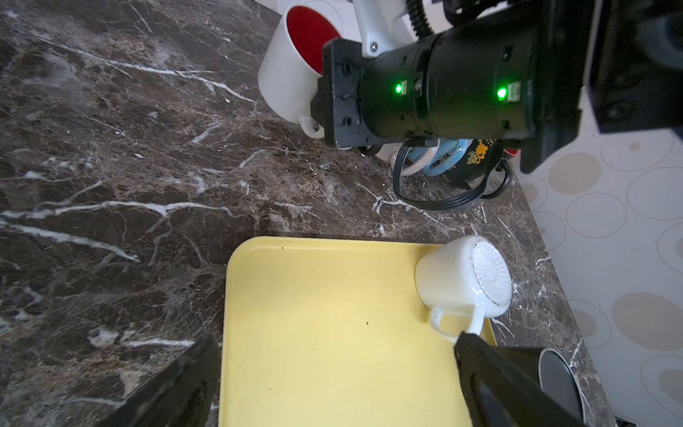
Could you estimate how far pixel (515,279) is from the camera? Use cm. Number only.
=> 47.9
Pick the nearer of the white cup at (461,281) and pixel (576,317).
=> white cup at (461,281)
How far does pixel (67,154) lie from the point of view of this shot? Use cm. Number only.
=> 20.8
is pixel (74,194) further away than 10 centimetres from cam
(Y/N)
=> Y.
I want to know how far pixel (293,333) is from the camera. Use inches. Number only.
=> 9.5
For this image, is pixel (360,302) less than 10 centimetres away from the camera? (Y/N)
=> N.
